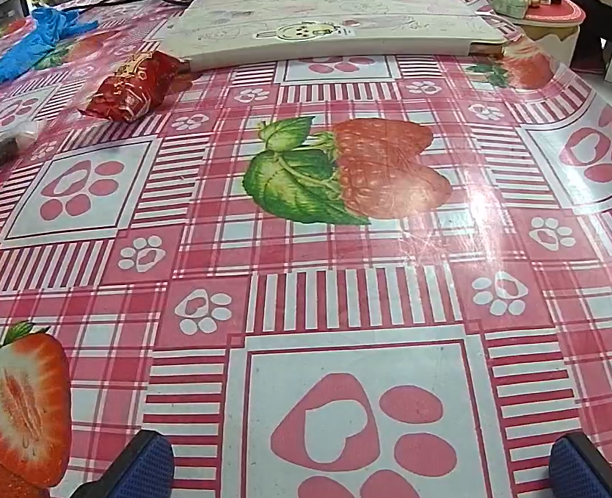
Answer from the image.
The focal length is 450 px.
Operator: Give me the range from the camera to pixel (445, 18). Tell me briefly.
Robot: About 29.4 centimeters from the camera.
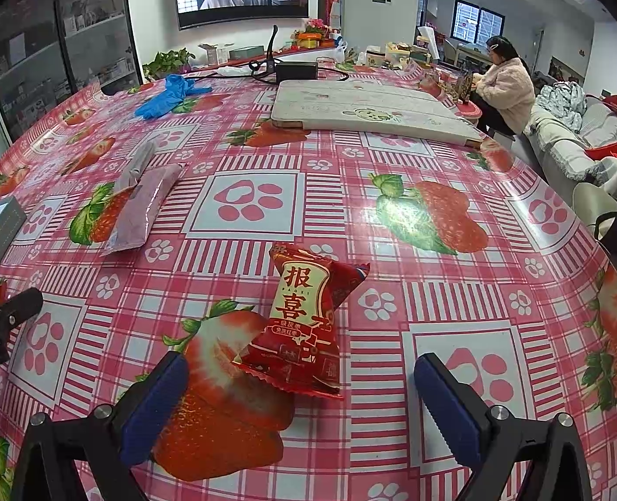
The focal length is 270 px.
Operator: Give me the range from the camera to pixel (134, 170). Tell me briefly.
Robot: About 18.6 centimeters from the camera.
